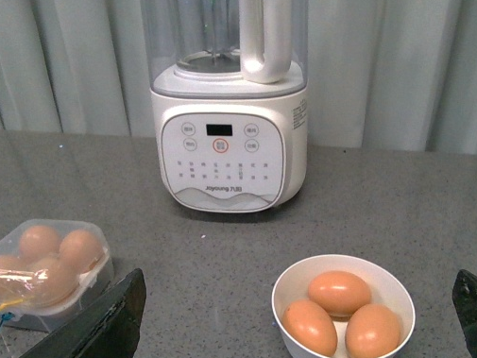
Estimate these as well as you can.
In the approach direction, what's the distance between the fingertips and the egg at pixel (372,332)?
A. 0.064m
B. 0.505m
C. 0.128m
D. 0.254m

C

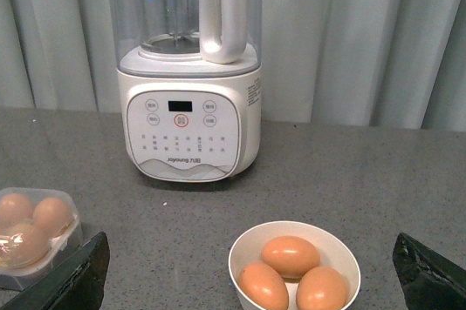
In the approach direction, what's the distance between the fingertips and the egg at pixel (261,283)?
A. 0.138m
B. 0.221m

A

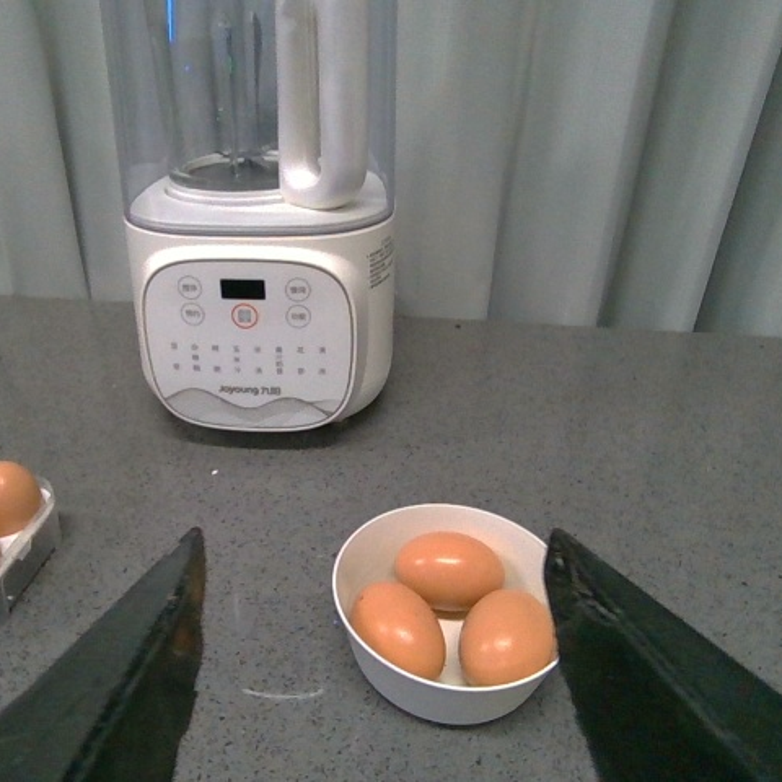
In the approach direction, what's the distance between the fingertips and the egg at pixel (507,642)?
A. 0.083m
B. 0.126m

B

